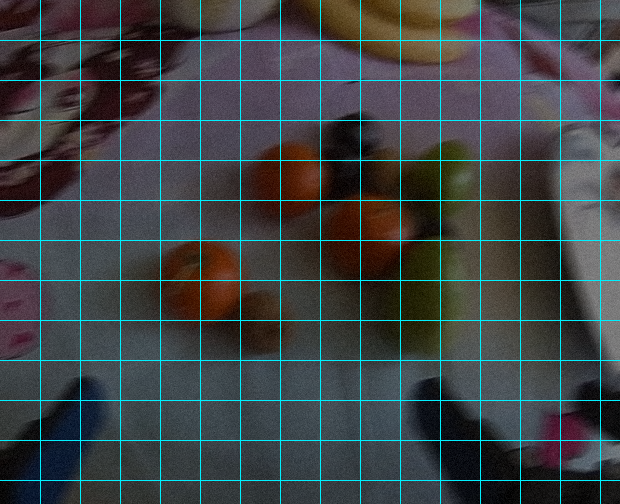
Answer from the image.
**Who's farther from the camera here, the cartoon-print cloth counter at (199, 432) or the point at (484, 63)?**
The point at (484, 63)

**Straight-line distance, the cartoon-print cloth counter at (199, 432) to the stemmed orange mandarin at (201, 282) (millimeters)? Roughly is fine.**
67 mm

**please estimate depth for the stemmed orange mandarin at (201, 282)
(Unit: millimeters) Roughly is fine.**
139 mm

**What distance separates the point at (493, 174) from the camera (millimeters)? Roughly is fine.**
230 mm

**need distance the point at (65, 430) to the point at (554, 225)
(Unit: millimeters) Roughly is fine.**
297 mm

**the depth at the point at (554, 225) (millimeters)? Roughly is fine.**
224 mm

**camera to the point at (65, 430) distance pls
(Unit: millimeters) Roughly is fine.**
69 mm

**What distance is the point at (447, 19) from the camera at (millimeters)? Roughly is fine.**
241 mm

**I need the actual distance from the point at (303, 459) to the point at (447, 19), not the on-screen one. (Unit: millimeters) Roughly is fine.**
324 mm

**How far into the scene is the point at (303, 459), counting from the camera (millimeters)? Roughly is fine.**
141 mm

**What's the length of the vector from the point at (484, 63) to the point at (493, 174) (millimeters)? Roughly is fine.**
155 mm

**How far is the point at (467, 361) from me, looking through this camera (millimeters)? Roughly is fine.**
173 mm

